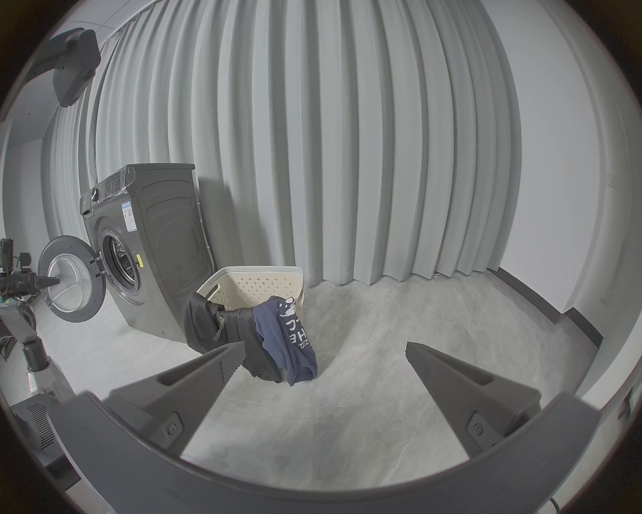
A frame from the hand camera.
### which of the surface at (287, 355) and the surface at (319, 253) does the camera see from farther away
The surface at (319, 253).

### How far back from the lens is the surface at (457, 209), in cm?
95.8 centimetres.

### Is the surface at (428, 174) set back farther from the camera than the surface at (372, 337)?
Yes.

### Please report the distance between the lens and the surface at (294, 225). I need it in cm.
103.0 centimetres.

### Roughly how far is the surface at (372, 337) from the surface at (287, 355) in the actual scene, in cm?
47.1 centimetres.

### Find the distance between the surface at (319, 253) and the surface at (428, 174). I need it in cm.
84.2 centimetres.

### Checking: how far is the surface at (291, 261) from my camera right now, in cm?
112.0 centimetres.

